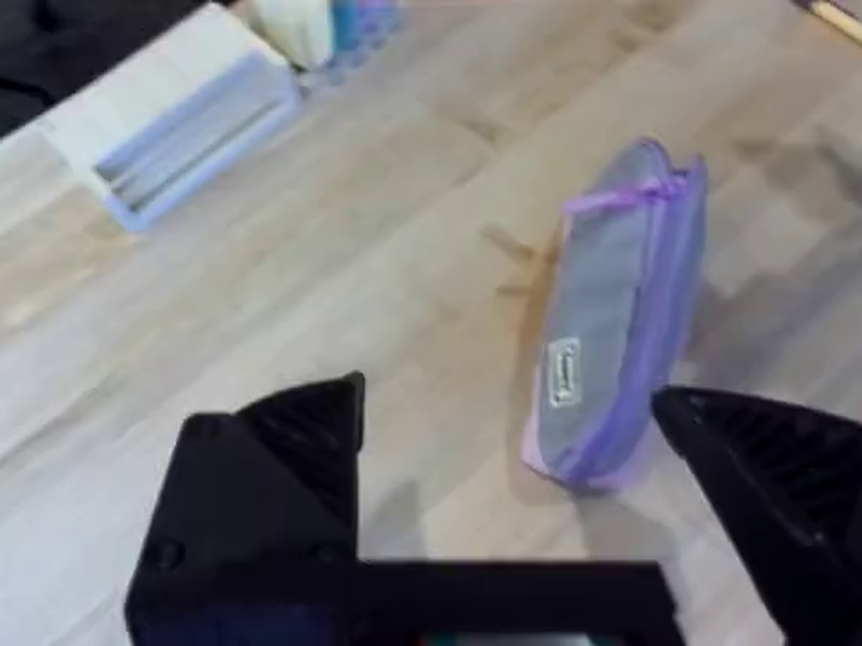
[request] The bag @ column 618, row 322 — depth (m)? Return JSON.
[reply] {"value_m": 0.365}
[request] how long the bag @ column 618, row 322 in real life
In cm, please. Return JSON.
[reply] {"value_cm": 21.3}
